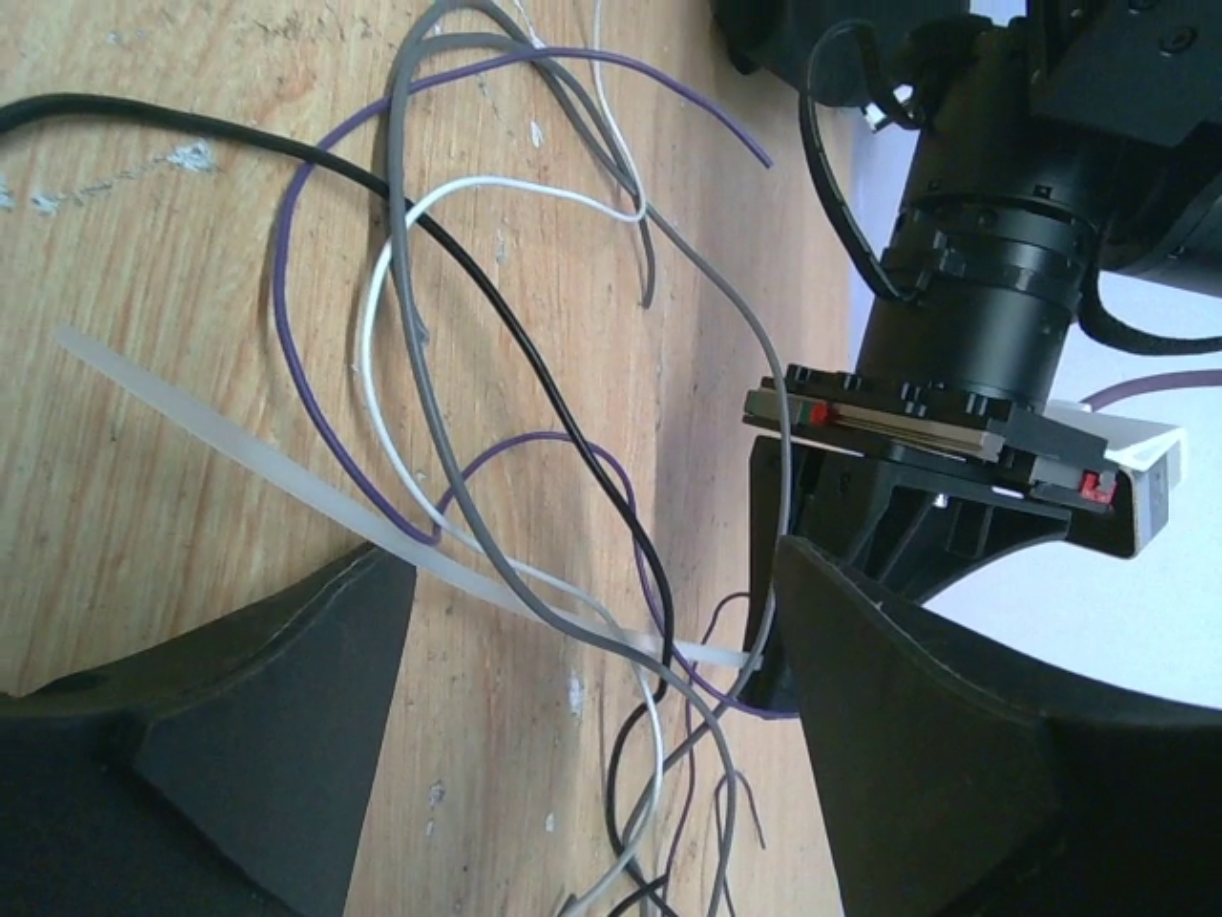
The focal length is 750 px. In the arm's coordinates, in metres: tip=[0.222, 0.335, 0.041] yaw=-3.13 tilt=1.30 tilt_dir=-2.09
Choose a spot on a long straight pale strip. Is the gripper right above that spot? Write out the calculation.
Long straight pale strip: at (193, 415)
Going straight down, the gripper lands at: (499, 553)
Offset right in the image ~ -0.059 m
Offset up in the image ~ 0.022 m
Image right, in the arm's axes = (cos(yaw), sin(yaw)) = (cos(-3.13), sin(-3.13)) = (-1.000, -0.012)
Image up, in the arm's axes = (-sin(yaw), cos(yaw)) = (0.012, -1.000)
Move = offset right * image right + offset up * image up = -0.059 * (-1.000, -0.012) + 0.022 * (0.012, -1.000) = (0.059, -0.021) m
New position = tip + move = (0.222, 0.335) + (0.059, -0.021) = (0.281, 0.314) m
Distance to move = sqrt(0.059**2 + (-0.021)**2) = 0.063 m
Lined up (within 0.02 m)? 0.063 >= 0.02, so no
